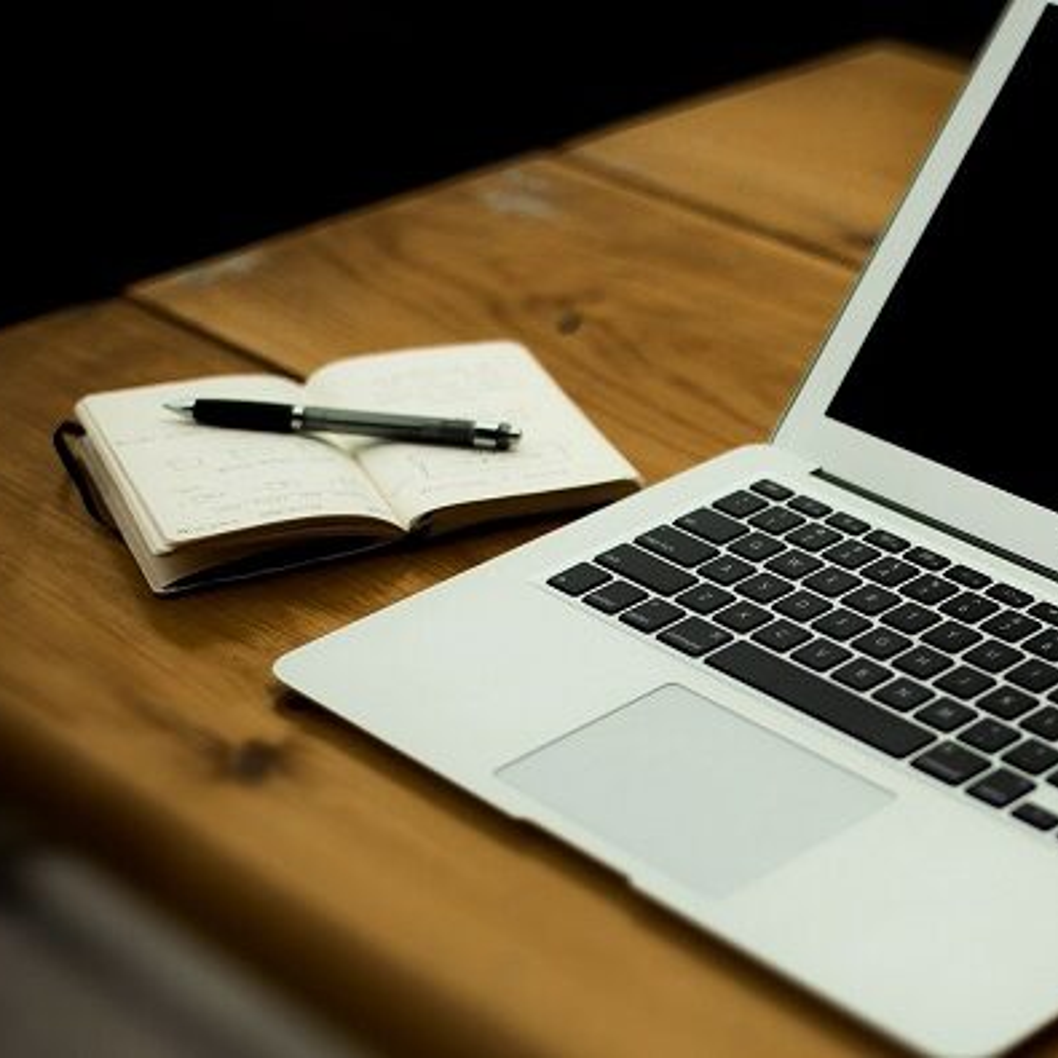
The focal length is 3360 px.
The notebook page located at (475, 400) length?
Answer: approx. 13 cm
How far does the black pen located at (346, 421) extend at its longest?
Answer: approx. 13 cm
how big is the open notebook located at (333, 478) lengthwise
Answer: approx. 18 cm
Checking: how far is the laptop keyboard located at (960, 673) from my camera right now?
Answer: approx. 110 cm
If I drew a straight line from the black pen located at (346, 421) to the laptop keyboard located at (960, 673), how long would it be?
Answer: approx. 28 cm
